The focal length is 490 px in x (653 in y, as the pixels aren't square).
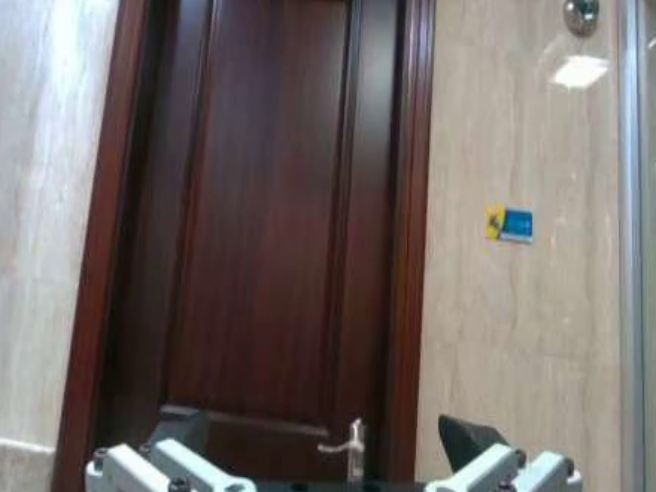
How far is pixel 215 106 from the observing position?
4.374ft

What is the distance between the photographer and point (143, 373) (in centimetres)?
119.5

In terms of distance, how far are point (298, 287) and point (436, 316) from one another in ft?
1.154

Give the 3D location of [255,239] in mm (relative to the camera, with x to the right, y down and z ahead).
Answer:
(-195, -13, 1284)

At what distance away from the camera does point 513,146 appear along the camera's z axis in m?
1.293

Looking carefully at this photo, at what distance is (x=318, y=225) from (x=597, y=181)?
0.735 m

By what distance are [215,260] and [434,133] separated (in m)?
0.622

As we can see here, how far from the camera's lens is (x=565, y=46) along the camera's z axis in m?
1.353

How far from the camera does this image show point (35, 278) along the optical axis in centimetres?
111.6

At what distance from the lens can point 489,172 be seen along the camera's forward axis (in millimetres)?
1274

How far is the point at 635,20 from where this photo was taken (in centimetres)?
135.7

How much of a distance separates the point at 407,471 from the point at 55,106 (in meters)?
1.089

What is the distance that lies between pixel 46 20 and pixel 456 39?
1.077 meters

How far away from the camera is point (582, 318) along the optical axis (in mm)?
1251

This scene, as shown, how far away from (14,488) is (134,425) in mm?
271

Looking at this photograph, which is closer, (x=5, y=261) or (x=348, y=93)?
(x=5, y=261)

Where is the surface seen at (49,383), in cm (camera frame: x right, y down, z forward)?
(-64.6, 24.0, 107.5)

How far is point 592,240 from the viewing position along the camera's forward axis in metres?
1.286

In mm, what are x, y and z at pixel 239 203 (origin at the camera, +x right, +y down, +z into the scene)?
(-241, -85, 1296)

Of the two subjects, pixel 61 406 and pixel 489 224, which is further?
pixel 489 224
